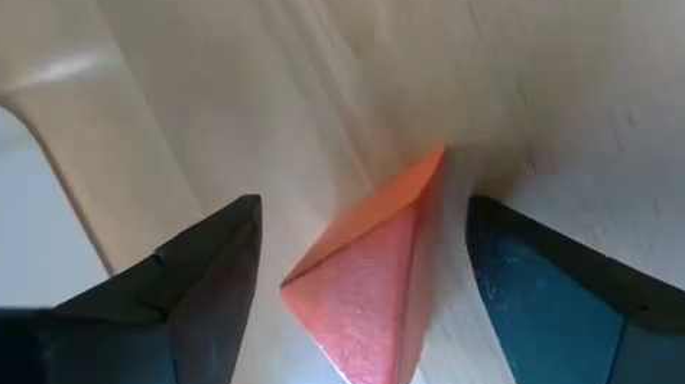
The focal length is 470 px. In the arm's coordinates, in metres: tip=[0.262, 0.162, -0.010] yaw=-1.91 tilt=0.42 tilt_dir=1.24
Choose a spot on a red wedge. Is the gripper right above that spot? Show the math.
Red wedge: at (364, 264)
Going straight down, the gripper lands at: (374, 220)
Offset right in the picture ≈ 0.008 m (as if seen from straight overhead; perspective puts the point's pixel left of the landing spot)
Offset up in the picture ≈ 0.009 m (as if seen from straight overhead; perspective puts the point's pixel below the landing spot)
Picture right, in the arm's axes = (cos(yaw), sin(yaw)) = (cos(-1.91), sin(-1.91)) = (-0.333, -0.943)
Picture up, in the arm's axes = (-sin(yaw), cos(yaw)) = (0.943, -0.333)
Move = offset right * picture right + offset up * picture up = 0.008 * (-0.333, -0.943) + 0.009 * (0.943, -0.333) = (0.006, -0.011) m
Goal = tip + move = (0.262, 0.162) + (0.006, -0.011) = (0.268, 0.151) m
Distance to move = sqrt(0.006^2 + (-0.011)^2) = 0.013 m
Lined up (within 0.02 m)? 0.013 < 0.02, so yes
